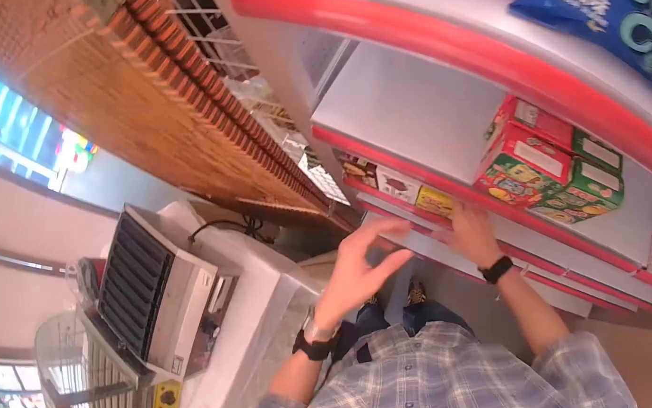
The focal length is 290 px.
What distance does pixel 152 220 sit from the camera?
80.5 cm

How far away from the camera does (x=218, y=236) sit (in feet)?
2.43

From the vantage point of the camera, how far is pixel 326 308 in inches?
14.53

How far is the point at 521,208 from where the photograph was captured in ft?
1.20

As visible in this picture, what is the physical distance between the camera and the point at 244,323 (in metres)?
0.70

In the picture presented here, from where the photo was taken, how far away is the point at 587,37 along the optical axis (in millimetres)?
113

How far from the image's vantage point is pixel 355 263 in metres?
0.35

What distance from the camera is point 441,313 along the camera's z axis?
71.7 cm

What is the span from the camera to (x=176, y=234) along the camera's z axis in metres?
0.72
